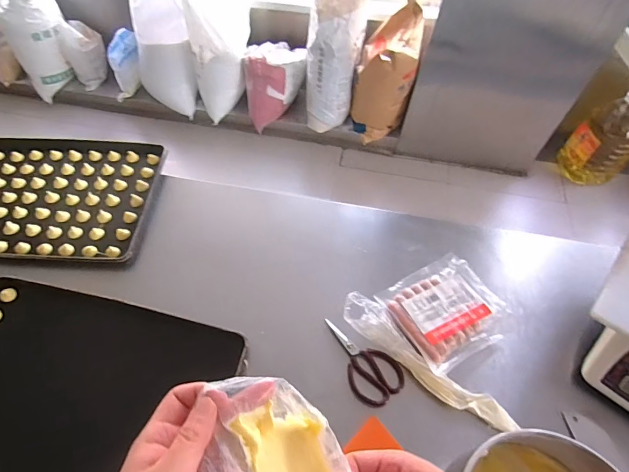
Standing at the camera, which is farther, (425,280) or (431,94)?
(431,94)

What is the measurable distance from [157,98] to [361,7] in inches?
55.28

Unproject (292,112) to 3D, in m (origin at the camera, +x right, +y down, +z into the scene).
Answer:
(-0.149, -0.766, 2.455)

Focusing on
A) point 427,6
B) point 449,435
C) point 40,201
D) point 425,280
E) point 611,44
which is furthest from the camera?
point 427,6

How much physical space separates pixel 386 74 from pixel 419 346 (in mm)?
1592

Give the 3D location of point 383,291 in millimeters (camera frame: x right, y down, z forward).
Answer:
(162, 137, 956)

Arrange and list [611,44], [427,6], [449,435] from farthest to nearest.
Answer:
1. [427,6]
2. [611,44]
3. [449,435]

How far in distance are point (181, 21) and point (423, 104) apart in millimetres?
1409

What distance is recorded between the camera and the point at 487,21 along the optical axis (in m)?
1.896

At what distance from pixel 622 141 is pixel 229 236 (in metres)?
2.461

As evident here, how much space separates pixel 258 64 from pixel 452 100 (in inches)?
42.62

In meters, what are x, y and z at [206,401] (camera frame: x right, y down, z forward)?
(-0.087, 0.133, 0.296)

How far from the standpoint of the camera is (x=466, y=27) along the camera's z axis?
192.0 centimetres

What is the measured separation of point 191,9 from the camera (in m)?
1.942

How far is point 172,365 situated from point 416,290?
540 millimetres

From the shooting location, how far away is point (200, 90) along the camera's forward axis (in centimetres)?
233.9

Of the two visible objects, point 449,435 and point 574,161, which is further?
point 574,161

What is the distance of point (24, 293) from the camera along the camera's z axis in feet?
2.632

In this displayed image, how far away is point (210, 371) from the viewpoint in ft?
2.603

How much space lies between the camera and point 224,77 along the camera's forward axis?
2233 mm

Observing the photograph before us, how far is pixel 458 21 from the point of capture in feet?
6.210

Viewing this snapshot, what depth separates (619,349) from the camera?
75.5cm

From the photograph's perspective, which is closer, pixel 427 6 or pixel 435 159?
pixel 427 6
